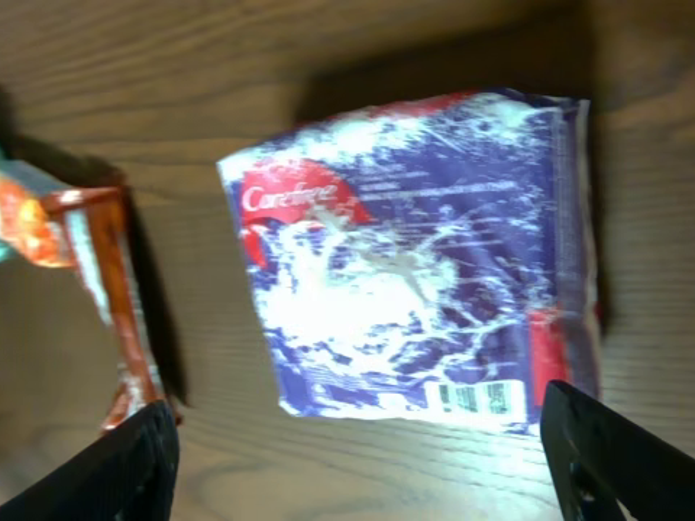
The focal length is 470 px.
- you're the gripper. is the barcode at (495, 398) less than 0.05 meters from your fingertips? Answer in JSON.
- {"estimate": false}
